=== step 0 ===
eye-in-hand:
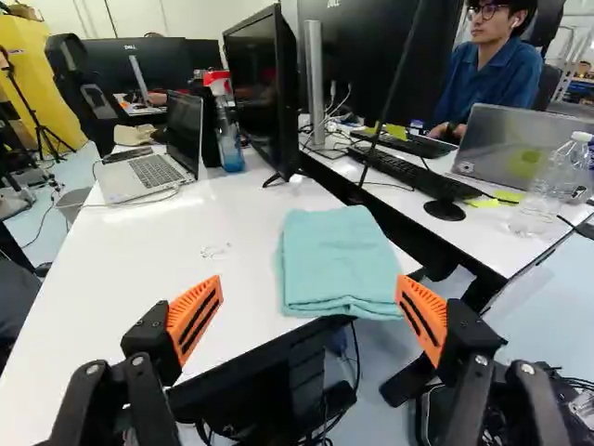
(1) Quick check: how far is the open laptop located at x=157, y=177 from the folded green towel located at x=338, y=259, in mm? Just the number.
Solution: 614
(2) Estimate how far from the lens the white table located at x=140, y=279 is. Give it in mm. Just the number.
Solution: 365
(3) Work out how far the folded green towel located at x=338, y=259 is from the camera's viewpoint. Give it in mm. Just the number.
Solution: 386
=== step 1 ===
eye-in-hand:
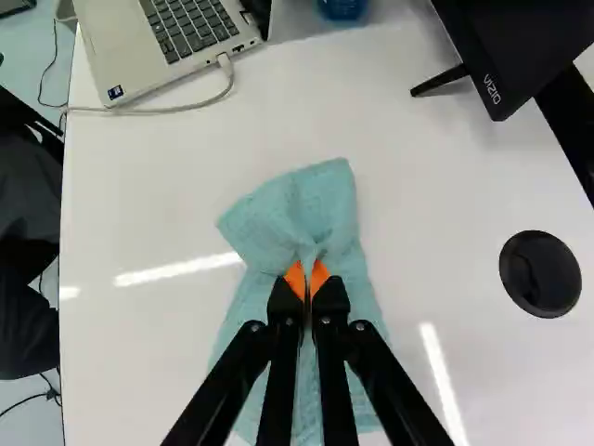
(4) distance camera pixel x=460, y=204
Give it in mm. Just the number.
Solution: 245
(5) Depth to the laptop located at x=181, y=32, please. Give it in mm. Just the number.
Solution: 295
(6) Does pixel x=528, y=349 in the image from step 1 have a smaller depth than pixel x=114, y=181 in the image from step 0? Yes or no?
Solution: yes
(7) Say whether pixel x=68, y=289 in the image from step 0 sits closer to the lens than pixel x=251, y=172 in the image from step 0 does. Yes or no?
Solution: yes
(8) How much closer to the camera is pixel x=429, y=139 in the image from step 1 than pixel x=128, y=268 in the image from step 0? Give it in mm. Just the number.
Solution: 120
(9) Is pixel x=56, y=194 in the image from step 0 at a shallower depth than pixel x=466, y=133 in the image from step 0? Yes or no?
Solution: no
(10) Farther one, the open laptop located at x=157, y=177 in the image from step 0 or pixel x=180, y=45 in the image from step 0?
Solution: pixel x=180, y=45 in the image from step 0
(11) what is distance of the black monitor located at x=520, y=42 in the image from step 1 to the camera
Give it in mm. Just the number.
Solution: 179
